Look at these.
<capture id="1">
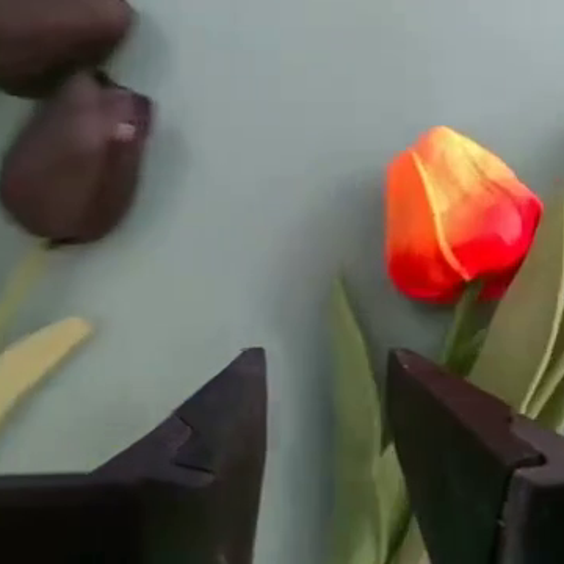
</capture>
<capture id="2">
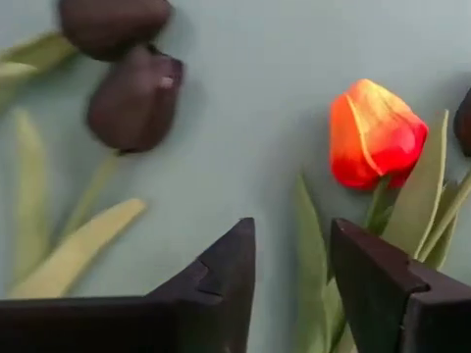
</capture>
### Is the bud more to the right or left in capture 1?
Left.

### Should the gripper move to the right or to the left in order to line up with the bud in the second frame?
Left.

